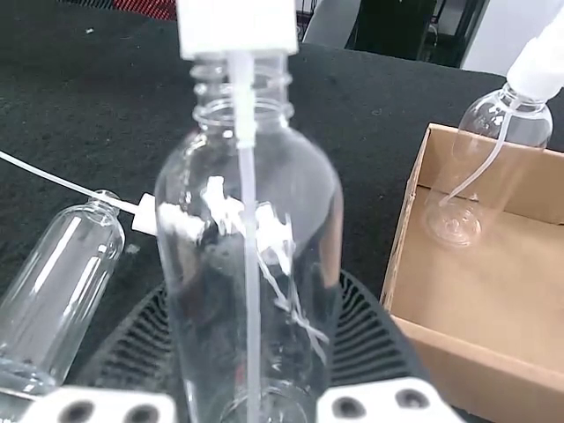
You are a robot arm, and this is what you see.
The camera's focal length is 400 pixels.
The point at (166, 57) — depth?
(A) 493 millimeters
(B) 1907 millimeters
(C) 773 millimeters
(D) 1214 millimeters
=> (A)
Give me the depth of the point at (170, 63).
(A) 484 millimeters
(B) 264 millimeters
(C) 144 millimeters
=> (A)
Determine the additional camera distance of the point at (18, 105) over the point at (523, 127).
(A) 109 millimeters
(B) 190 millimeters
(C) 63 millimeters
(D) 36 millimeters
=> (B)
Tell me the distance between the point at (18, 105) and the point at (523, 127).
(A) 263 millimeters
(B) 469 millimeters
=> (B)
Let me know the depth of the point at (405, 303).
(A) 298 millimeters
(B) 1202 millimeters
(C) 598 millimeters
(D) 2413 millimeters
=> (A)
Estimate the camera's range to the point at (48, 178).
(A) 163 millimeters
(B) 785 millimeters
(C) 357 millimeters
(D) 1723 millimeters
=> (C)
Does the point at (122, 410) lie beyond 100 millimeters of the camera?
(A) Yes
(B) No
=> (B)
